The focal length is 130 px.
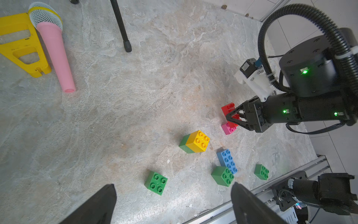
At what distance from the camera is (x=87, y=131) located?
254mm

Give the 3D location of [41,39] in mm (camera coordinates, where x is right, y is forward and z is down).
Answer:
(-286, 270, -160)

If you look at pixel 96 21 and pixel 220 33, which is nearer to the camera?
pixel 96 21

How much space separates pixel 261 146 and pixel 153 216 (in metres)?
0.400

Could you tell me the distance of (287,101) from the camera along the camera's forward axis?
238 millimetres

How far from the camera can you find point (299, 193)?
1.223 feet

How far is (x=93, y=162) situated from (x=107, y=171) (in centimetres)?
3.1

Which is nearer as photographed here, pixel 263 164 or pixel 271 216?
pixel 271 216

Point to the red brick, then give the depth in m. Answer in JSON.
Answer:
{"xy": [228, 108], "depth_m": 0.372}

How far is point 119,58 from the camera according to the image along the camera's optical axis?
0.324 meters

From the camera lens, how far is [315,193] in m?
0.345

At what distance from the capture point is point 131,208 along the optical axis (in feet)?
0.813

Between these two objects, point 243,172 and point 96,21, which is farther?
point 243,172

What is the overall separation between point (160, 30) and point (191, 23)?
5.80 inches

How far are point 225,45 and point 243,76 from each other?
0.917 feet

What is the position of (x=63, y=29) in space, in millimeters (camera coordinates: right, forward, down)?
(-259, 294, -196)

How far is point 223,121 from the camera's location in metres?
0.396

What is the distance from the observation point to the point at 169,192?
282 mm
